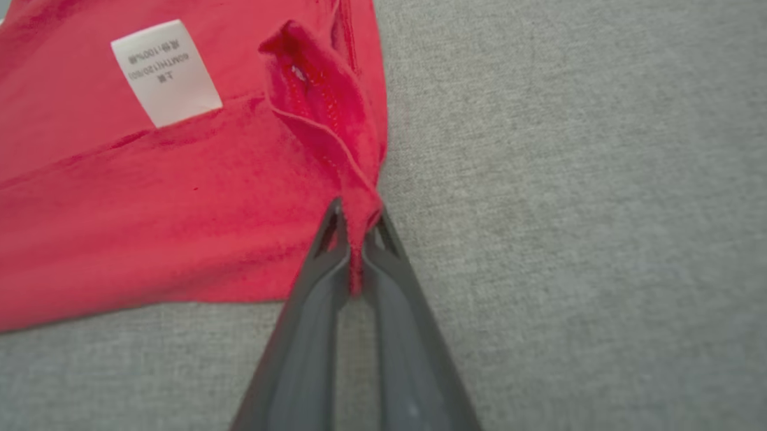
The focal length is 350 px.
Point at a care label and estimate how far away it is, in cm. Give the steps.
Pixel: (166, 72)
Endpoints: (145, 29), (185, 118)
Size in the image = √((185 - 145)² + (118 - 29)²) = 98 px
True size ≈ 3.4 cm
Depth = focal length × true size / size in the image = 350 × 3.4 / 98 = 12.1 cm
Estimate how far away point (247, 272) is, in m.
0.103
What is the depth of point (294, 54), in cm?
11.9
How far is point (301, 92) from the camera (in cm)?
12.1
